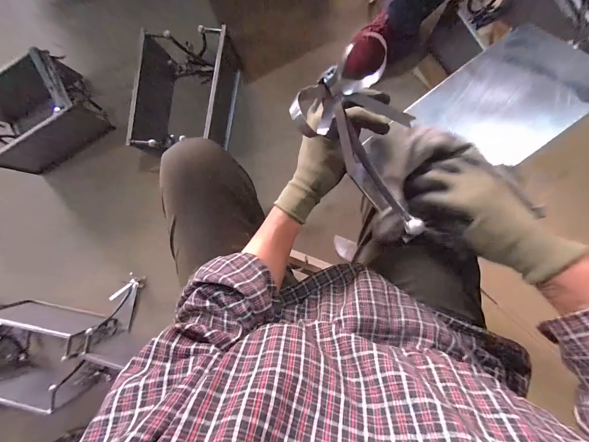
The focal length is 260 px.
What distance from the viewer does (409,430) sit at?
17.5 cm

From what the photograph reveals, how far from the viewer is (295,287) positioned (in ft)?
1.228

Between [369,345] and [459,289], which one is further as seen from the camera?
[459,289]

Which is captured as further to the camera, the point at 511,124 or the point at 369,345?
the point at 511,124

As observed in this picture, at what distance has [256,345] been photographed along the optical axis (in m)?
0.233

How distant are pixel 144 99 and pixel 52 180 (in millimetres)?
649

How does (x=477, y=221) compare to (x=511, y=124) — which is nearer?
(x=477, y=221)

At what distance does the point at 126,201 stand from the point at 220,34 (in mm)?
1237

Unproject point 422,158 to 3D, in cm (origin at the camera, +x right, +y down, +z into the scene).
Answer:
(15.8, -7.7, 31.8)

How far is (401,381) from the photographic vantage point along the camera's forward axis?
0.193 m

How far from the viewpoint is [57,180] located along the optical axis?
1052 mm

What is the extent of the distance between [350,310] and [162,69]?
2.862 feet

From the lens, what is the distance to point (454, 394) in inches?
7.86

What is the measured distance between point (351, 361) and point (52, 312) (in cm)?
124.8

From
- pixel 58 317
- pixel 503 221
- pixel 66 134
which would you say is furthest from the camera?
pixel 58 317

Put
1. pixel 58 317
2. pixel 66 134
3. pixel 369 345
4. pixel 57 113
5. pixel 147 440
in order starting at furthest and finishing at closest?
pixel 58 317 > pixel 66 134 > pixel 57 113 > pixel 369 345 > pixel 147 440

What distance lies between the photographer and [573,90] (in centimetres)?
31.7

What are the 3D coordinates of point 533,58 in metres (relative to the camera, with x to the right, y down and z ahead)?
(0.314, -0.213, 0.337)

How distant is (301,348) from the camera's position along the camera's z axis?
22.7cm

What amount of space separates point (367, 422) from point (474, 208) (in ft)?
0.739

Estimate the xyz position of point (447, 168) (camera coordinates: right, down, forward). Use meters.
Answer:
(0.181, -0.062, 0.303)

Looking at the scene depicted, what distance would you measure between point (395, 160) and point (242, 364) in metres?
0.272

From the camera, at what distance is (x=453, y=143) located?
31.6 cm
